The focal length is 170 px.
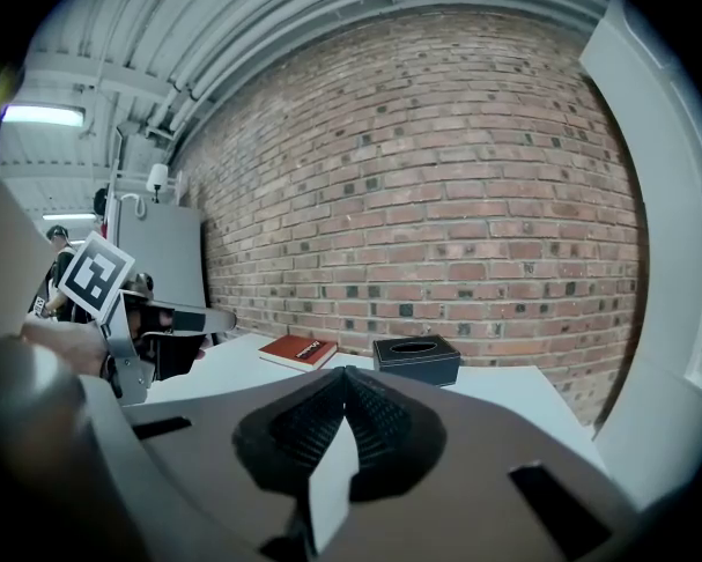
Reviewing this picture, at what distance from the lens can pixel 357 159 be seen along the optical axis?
51.7cm

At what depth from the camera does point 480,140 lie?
364 millimetres

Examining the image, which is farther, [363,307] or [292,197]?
[292,197]

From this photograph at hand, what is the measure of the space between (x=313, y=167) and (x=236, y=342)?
82.2 cm

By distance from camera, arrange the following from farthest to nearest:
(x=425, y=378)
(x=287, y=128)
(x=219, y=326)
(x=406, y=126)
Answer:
1. (x=287, y=128)
2. (x=406, y=126)
3. (x=425, y=378)
4. (x=219, y=326)

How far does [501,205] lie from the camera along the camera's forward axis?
376 mm

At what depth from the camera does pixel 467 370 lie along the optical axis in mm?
417

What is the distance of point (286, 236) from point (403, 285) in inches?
18.95

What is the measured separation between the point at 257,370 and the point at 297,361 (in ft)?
0.486

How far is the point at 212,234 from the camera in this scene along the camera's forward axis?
90.5 centimetres

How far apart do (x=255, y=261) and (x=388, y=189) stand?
649 millimetres

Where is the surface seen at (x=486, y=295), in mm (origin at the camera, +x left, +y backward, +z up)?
(-381, -422, -41)

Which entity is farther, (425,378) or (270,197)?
(270,197)

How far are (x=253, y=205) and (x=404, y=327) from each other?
2.719 feet

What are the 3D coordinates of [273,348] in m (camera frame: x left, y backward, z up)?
(0.280, -0.579, -0.246)

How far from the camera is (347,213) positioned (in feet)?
1.822

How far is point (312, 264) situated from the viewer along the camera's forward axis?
0.628 meters

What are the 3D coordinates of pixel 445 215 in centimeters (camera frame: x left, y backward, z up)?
(-26.9, -44.3, 18.4)

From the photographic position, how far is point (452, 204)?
431 millimetres

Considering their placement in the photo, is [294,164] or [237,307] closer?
[294,164]

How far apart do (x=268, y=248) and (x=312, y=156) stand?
0.416 m

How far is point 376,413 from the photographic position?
0.245 feet

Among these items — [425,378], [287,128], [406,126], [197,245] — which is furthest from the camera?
[197,245]
